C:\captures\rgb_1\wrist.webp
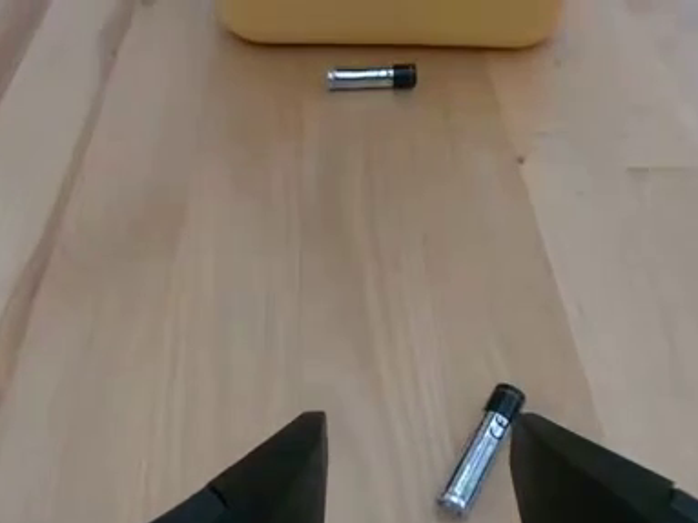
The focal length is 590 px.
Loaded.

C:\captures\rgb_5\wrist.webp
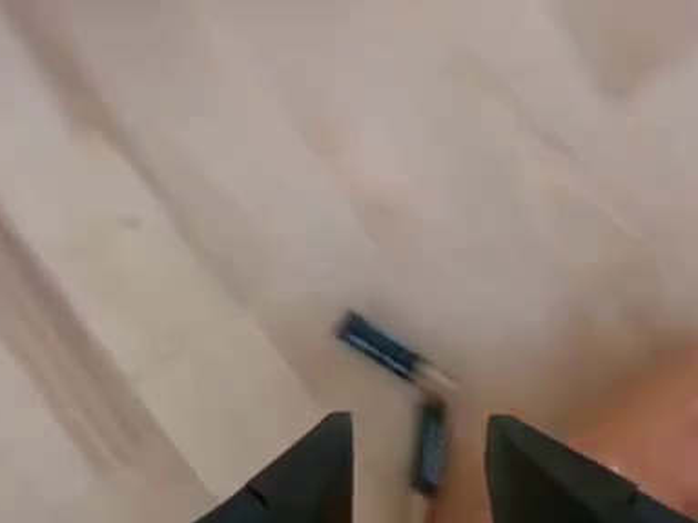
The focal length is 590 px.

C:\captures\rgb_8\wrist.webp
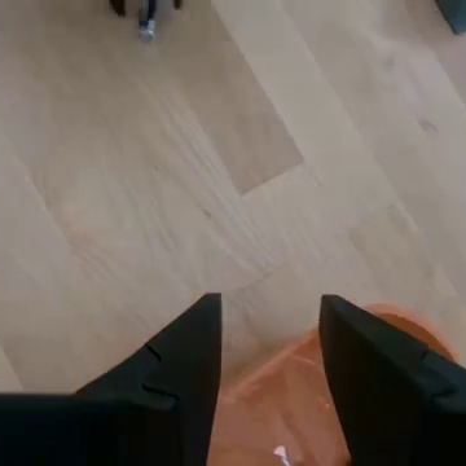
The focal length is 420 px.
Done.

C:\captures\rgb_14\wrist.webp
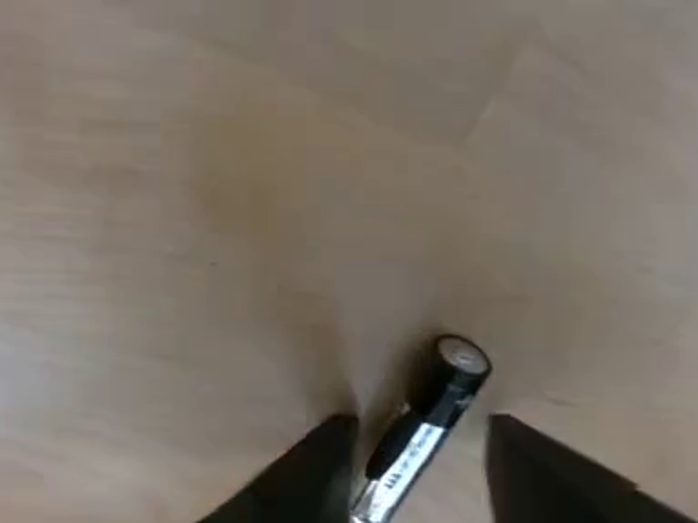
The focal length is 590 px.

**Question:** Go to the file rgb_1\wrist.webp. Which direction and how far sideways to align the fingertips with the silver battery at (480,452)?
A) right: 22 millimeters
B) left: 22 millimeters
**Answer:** A

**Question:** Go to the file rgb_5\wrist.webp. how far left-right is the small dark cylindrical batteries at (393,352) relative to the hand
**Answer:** Left: 3 millimeters

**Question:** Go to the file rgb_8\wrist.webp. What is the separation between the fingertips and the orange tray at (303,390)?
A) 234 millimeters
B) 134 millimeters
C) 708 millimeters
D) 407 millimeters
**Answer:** B

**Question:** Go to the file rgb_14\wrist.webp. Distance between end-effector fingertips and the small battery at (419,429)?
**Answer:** 12 millimeters

